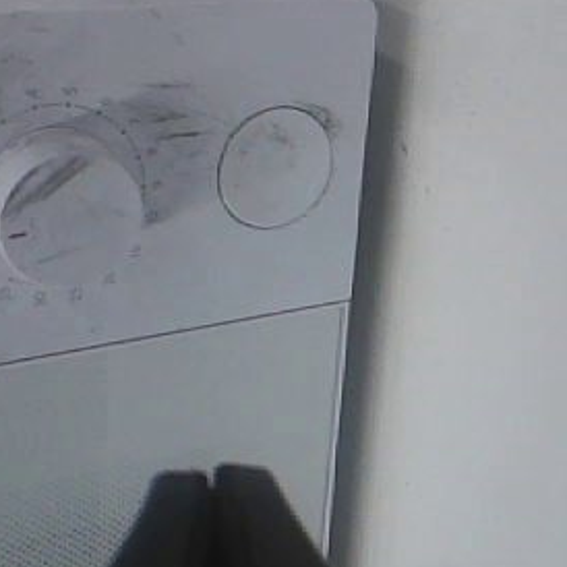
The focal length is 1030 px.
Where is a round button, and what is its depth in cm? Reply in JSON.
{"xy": [278, 156], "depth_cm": 28.5}
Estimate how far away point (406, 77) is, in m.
0.300
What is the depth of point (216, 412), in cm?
31.5
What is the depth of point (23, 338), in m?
0.277
